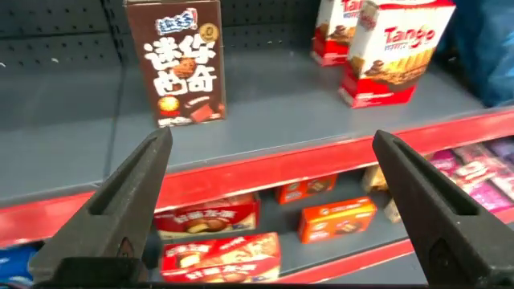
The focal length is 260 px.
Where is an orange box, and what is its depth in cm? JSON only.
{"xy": [332, 220], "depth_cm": 61.3}
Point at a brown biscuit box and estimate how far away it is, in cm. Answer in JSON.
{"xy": [175, 25], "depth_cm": 26.4}
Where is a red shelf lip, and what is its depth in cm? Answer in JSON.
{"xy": [30, 221], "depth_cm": 26.3}
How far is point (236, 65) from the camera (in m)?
0.48
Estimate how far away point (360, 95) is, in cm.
37.0
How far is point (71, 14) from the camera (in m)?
0.42
